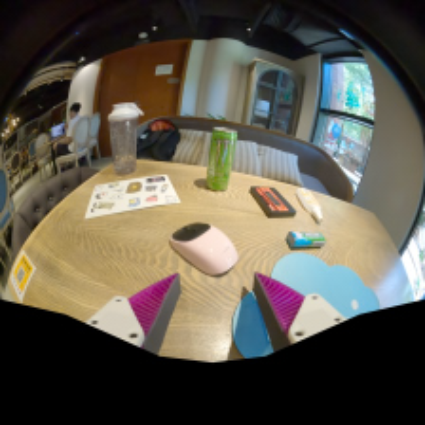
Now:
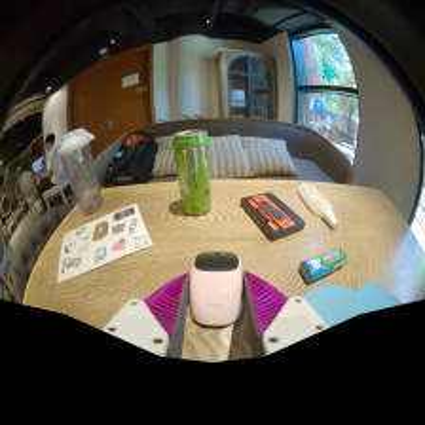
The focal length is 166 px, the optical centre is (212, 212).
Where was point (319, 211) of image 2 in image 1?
[310, 208]
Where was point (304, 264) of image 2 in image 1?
[290, 233]
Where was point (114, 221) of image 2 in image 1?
[147, 182]
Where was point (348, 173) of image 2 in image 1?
[348, 195]
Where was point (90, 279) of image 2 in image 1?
[121, 218]
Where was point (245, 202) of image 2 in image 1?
[254, 189]
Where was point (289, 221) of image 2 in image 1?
[284, 207]
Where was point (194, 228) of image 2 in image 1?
[213, 198]
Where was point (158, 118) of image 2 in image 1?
[183, 111]
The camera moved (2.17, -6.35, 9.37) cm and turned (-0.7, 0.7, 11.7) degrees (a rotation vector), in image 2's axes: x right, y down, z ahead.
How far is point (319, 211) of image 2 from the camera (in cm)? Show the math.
In image 1: (310, 208)
Lens distortion: too large to triangulate
Depth by eye ≈ 29.5 cm
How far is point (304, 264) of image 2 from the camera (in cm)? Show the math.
In image 1: (290, 233)
Lens distortion: too large to triangulate
Depth by eye ≈ 19.1 cm
